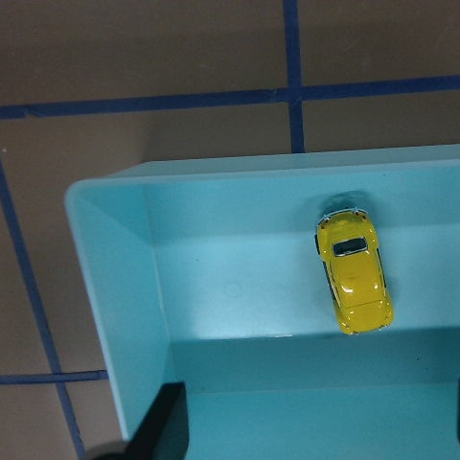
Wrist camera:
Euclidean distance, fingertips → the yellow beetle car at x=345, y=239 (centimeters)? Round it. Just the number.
18
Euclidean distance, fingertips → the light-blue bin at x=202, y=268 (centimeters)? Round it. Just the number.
23
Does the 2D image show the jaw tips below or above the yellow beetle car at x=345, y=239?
below
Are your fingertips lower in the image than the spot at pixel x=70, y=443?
no
